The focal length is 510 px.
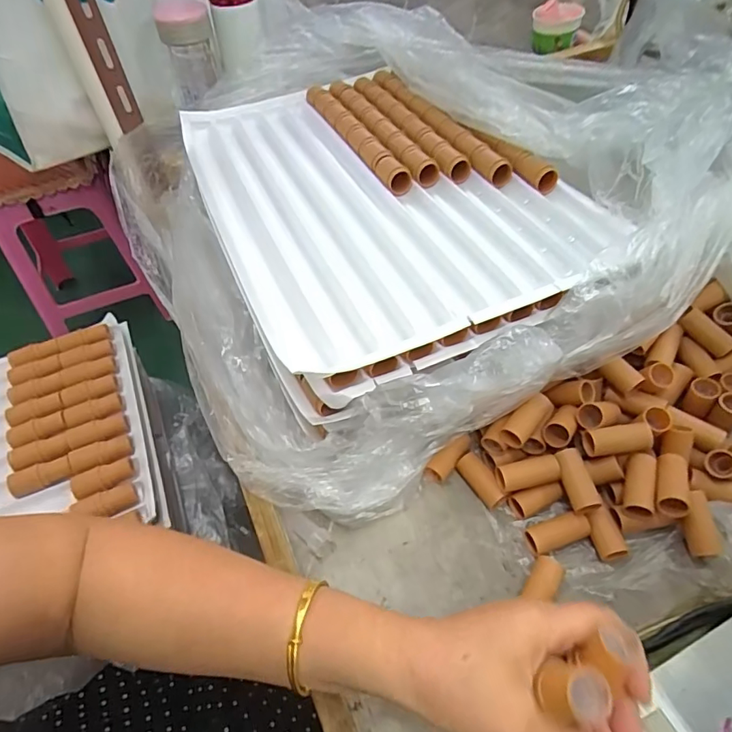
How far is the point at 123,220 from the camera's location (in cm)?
57.6

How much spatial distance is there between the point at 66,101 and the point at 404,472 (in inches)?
22.75

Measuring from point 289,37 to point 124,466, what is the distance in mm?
539

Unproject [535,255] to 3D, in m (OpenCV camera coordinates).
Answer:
(0.143, -0.093, 0.427)

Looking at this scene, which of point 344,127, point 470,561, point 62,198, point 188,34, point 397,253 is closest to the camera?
point 470,561

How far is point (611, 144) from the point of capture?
1.397 feet

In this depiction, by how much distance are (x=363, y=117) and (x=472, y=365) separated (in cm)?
35.7

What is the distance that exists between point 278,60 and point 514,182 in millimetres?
349

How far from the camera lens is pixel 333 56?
2.080 ft

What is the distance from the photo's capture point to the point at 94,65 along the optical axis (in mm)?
610

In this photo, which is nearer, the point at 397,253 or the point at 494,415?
the point at 494,415

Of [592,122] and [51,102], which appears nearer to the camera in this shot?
[592,122]

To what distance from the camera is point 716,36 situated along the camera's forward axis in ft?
2.044

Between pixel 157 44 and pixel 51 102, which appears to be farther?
pixel 157 44

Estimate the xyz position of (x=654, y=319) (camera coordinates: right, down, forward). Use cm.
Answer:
(21.6, -3.5, 38.0)

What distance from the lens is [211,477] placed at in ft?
2.314

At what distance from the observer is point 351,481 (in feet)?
1.286

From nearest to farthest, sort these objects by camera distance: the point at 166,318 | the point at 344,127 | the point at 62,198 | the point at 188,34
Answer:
the point at 344,127
the point at 188,34
the point at 62,198
the point at 166,318

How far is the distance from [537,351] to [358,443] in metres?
0.147

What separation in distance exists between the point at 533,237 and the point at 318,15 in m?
0.405

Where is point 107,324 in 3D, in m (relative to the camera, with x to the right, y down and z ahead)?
(-0.335, -0.054, 0.656)

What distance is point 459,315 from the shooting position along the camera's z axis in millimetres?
374

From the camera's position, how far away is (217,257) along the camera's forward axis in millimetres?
538
